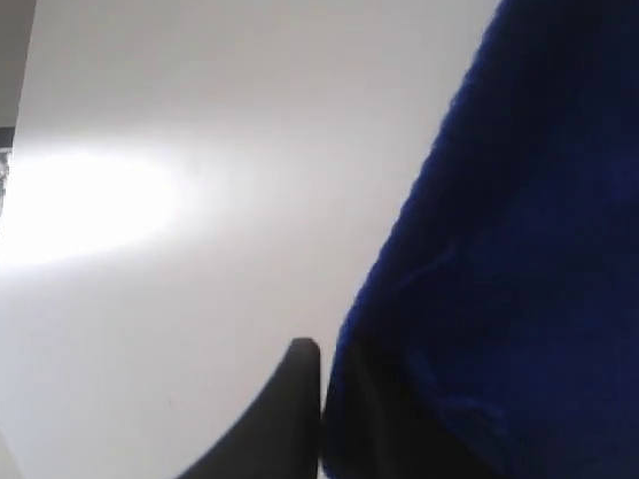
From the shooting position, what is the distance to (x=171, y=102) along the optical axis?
37.1cm

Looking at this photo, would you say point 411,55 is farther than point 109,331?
No

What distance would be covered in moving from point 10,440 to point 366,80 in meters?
0.691

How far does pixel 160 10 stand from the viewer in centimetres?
36.4

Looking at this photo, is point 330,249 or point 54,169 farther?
point 54,169

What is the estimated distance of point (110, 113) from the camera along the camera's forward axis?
428 millimetres

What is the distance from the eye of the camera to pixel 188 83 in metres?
0.355

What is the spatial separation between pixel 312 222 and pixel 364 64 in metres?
0.084

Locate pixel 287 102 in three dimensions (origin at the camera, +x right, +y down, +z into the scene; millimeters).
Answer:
(-17, -72, 296)

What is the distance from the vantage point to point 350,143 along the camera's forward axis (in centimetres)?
27.0

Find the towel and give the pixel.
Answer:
(534, 242)

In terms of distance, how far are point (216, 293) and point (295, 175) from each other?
111mm

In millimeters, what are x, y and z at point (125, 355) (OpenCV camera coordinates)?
(-159, 95, 470)

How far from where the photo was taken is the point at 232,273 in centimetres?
35.3

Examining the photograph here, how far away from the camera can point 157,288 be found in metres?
0.419

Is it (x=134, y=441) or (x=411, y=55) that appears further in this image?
(x=134, y=441)

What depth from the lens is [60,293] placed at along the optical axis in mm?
544

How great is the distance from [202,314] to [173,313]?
0.036 metres
